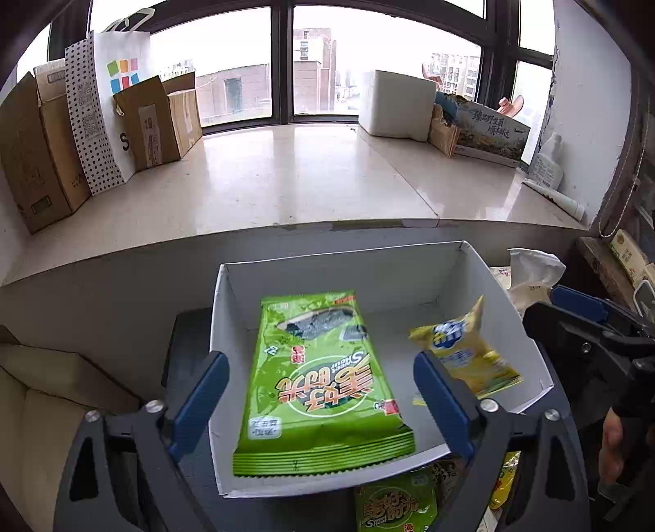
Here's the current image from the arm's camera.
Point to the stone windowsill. (307, 180)
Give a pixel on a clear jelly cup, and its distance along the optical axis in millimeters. not in the image
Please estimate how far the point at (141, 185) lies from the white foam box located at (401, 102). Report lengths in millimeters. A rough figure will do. 605
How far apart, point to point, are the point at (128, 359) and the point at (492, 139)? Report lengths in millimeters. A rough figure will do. 1051
